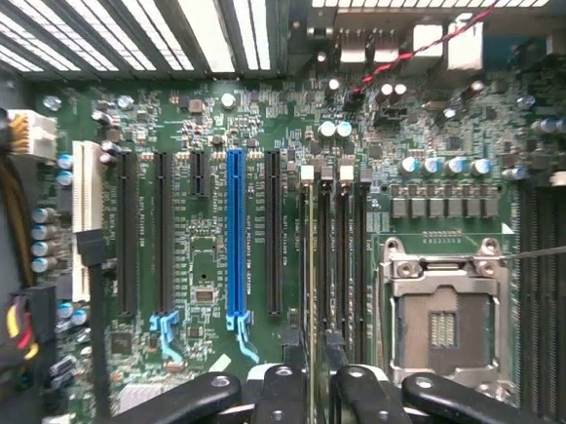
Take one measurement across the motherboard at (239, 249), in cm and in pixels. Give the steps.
Physical size ≈ 27.7 cm
Edges: (35, 259), (528, 236)
Size in the image = √((528 - 35)² + (259 - 236)²) = 494 px
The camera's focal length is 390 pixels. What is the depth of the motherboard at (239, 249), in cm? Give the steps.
Distance = focal length × physical size / size in the image = 390 × 27.7 / 494 = 21.9 cm
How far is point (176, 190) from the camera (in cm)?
21.8
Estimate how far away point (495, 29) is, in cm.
19.9
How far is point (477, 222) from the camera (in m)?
0.218
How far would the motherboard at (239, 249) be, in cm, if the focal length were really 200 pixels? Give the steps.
Distance = focal length × physical size / size in the image = 200 × 27.7 / 494 = 11.2 cm
